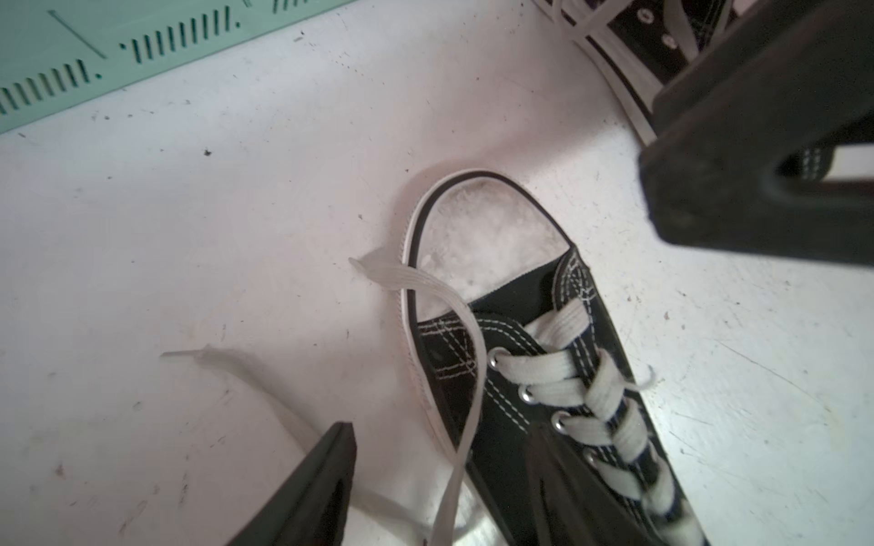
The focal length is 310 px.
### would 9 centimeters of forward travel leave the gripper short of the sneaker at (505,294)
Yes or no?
no

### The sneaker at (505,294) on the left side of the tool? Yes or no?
no

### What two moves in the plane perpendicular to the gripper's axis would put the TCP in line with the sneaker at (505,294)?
2.6 centimeters to the right, 2.6 centimeters up

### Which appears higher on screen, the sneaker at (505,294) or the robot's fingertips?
the sneaker at (505,294)

